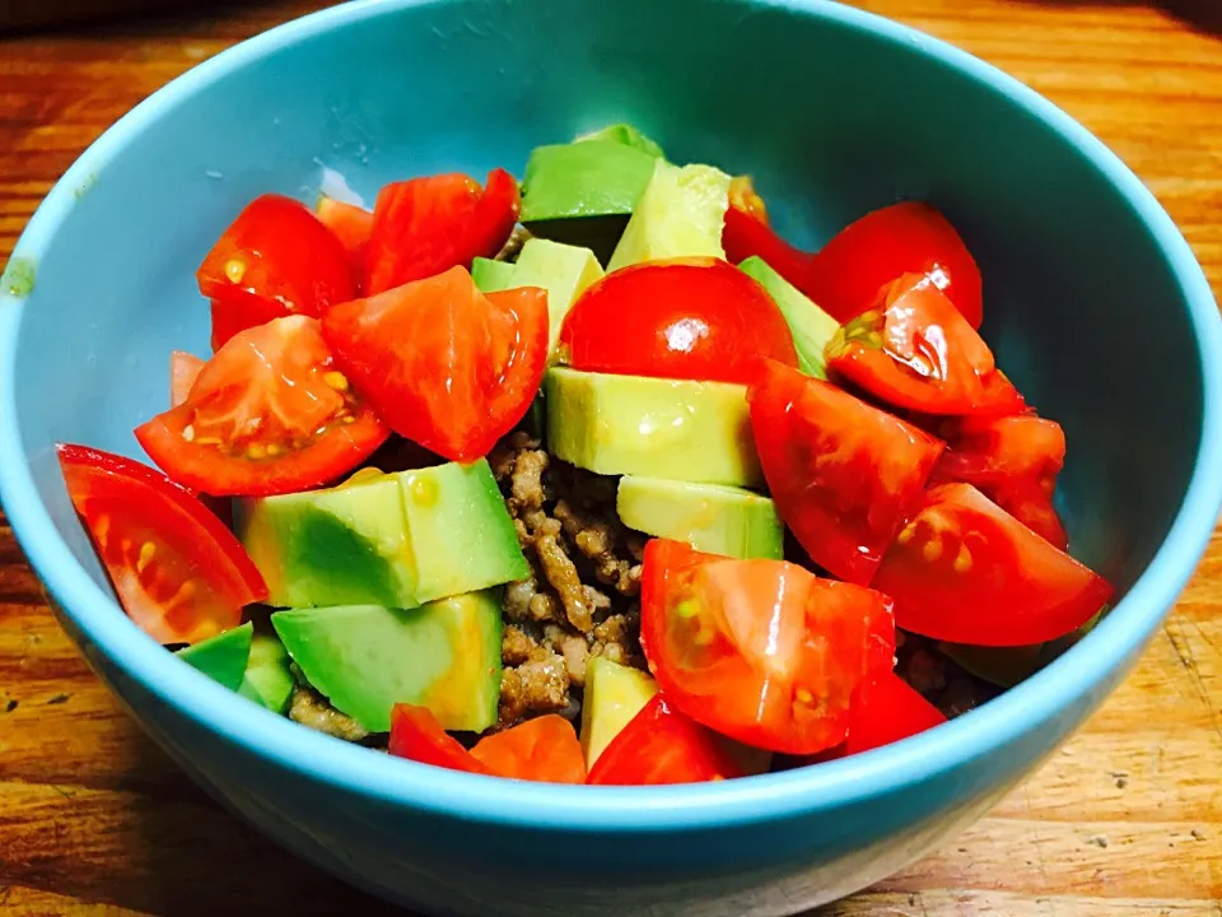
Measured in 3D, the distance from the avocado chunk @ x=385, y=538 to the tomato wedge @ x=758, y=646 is 43 mm.
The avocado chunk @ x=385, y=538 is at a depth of 188 mm.
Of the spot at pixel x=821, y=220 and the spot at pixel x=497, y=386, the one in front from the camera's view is the spot at pixel x=497, y=386.
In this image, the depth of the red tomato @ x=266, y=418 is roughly 202 mm.
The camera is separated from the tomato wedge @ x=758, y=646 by 180 mm.
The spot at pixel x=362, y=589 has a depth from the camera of 191 mm.
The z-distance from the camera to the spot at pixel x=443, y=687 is 191 mm.
